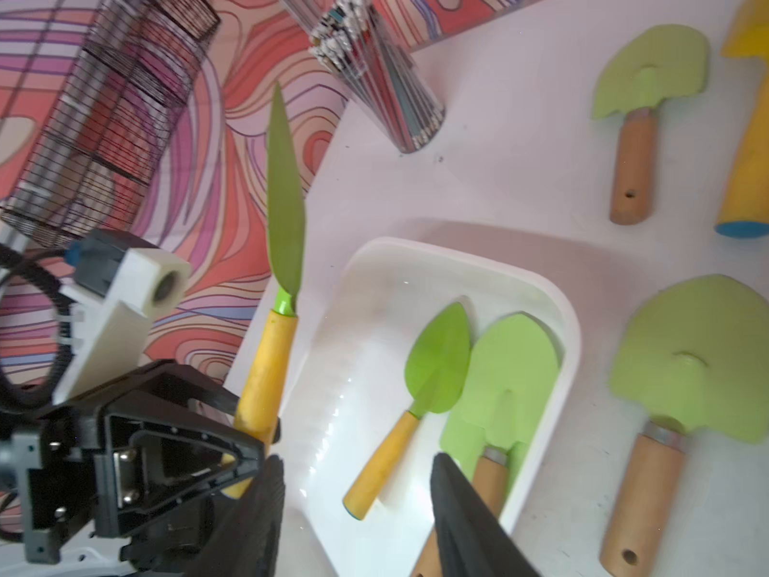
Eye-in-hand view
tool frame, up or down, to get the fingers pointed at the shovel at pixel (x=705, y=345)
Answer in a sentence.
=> In the gripper's own frame, pointing straight at the shovel at pixel (x=705, y=345) requires the gripper to move down.
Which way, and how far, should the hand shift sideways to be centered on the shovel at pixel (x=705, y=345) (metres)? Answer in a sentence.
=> The arm's lateral step to align the jaws with the shovel at pixel (x=705, y=345) is 0.219 m to the right.
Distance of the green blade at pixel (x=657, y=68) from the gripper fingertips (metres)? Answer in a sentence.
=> The separation between the fingertips and the green blade at pixel (x=657, y=68) measures 0.378 m.
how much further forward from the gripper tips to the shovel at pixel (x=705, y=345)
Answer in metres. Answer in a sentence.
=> Projected onto the approach axis, the distance from the fingertips to the shovel at pixel (x=705, y=345) comes to 0.105 m.
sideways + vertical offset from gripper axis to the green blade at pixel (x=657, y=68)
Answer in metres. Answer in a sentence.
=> The alignment correction needed for the green blade at pixel (x=657, y=68) in the tool frame is 0.250 m to the right and 0.120 m up.
